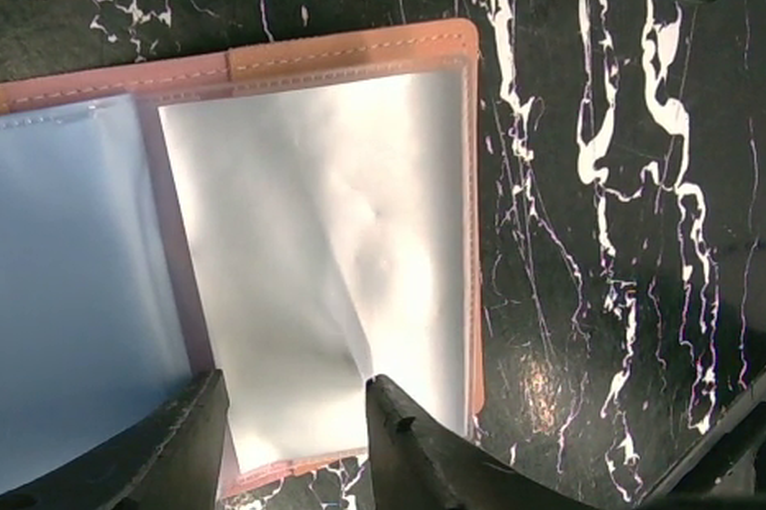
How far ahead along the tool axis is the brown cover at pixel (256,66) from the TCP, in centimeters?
3.7 cm
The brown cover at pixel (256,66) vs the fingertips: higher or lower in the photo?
higher
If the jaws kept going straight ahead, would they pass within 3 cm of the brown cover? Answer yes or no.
no
